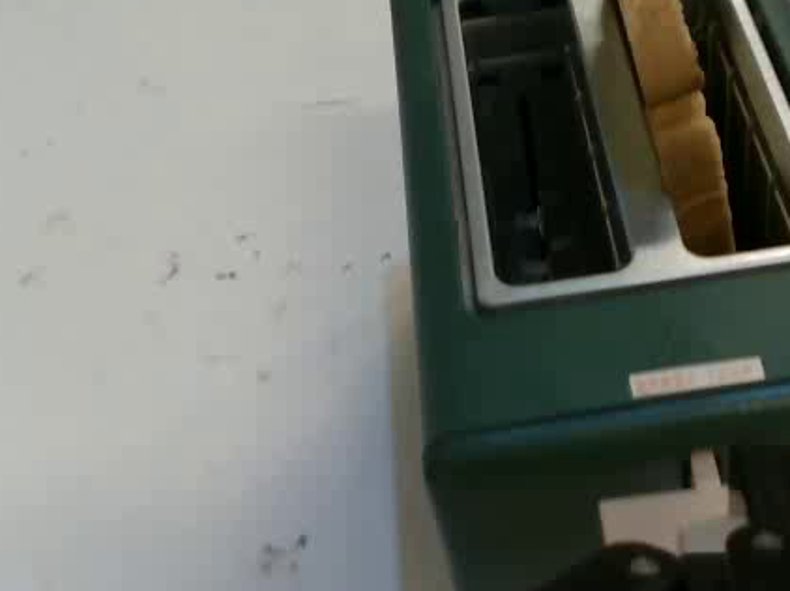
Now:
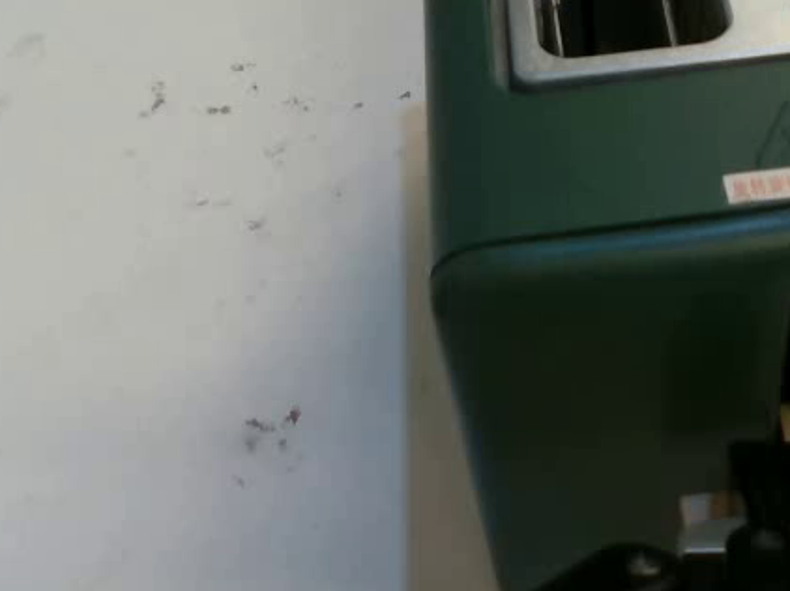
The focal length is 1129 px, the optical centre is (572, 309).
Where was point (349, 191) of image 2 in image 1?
[341, 343]
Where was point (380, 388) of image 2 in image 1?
[375, 514]
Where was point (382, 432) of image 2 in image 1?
[378, 553]
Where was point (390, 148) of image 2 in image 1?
[375, 304]
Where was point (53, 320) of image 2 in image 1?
[93, 468]
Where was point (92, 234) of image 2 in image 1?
[122, 391]
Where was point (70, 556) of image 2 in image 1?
out of view
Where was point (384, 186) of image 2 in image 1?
[371, 337]
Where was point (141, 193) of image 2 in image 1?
[162, 352]
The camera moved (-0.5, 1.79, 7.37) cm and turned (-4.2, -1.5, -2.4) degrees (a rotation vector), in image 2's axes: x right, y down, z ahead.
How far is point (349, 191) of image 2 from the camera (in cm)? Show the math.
Match in image 1: (341, 343)
Lens distortion: small
With the camera's turn undone = (341, 343) rotated by (4.2, 1.5, 2.4) degrees = (372, 251)
Disparity in y = 251 - 191 = 60 px
Pixels from centre = 251 - 309 = -58 px
Depth = (focal length * move down - pixels from centre * move ahead) / disparity = (1129 * 1.79 - (-58) * 7.37) / 60 = (2020.91 - (-427.46)) / 60 = 2448.37 / 60 = 40.8 cm
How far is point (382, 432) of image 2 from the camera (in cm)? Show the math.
Match in image 1: (378, 553)
Lens distortion: small
With the camera's turn undone = (378, 553) rotated by (4.2, 1.5, 2.4) degrees = (402, 459)
Disparity in y = 459 - 432 = 27 px
Pixels from centre = 459 - 309 = 150 px
Depth = (focal length * move down - pixels from centre * move ahead) / disparity = (1129 * 1.79 - 150 * 7.37) / 27 = (2020.91 - 1105.5) / 27 = 915.41 / 27 = 33.9 cm
